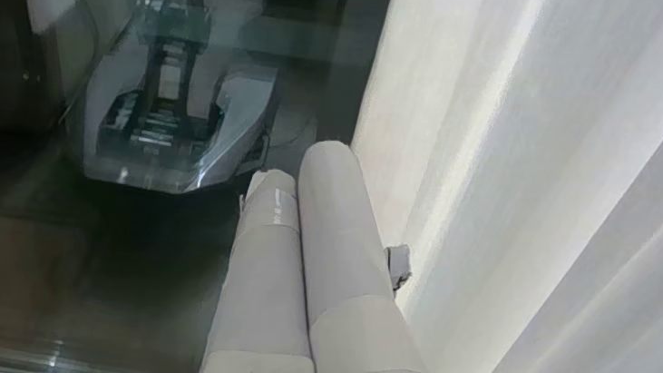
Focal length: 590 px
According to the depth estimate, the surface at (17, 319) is 953 millimeters from the camera.
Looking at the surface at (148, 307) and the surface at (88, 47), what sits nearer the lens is the surface at (88, 47).
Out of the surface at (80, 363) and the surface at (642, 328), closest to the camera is the surface at (642, 328).
